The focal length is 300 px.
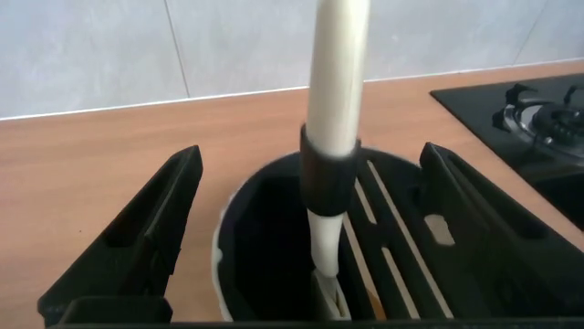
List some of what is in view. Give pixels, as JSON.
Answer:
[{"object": "utensil", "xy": [333, 73]}]

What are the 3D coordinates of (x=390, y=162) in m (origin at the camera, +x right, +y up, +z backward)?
(0.064, 0.004, -0.192)

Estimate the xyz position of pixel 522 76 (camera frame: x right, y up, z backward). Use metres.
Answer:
(0.559, 0.221, -0.711)

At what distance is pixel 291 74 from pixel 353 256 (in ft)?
1.740

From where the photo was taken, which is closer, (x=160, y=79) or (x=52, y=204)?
(x=52, y=204)

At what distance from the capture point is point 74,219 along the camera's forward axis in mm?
375

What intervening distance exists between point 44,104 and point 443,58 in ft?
2.711

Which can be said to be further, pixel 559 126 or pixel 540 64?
pixel 540 64

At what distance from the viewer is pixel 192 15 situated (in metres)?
0.499

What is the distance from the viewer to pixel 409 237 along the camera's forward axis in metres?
0.151

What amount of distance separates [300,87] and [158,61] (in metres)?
0.282

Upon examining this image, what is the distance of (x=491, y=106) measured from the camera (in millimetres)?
571

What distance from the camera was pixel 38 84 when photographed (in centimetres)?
51.4

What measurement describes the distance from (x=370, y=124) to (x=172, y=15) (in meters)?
0.390

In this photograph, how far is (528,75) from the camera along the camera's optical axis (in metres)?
0.706

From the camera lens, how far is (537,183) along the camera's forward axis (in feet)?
1.371

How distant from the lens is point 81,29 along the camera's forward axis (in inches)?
18.63

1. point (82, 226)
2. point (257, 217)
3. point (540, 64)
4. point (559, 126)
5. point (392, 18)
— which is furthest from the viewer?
point (540, 64)
